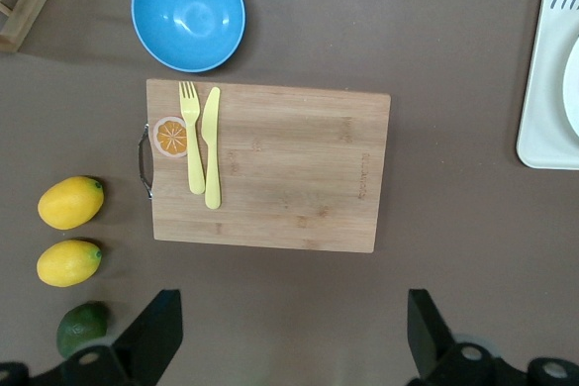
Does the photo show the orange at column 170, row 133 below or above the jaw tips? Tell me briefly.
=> The orange at column 170, row 133 appears above the jaw tips in the photo.
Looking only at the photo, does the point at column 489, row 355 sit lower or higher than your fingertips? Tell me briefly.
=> The point at column 489, row 355 is lower in the photo.
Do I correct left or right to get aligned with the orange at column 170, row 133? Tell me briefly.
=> Easy: left.
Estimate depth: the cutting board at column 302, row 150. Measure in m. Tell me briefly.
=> The depth is 0.533 m.
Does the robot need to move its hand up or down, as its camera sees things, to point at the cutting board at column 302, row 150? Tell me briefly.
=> Up.
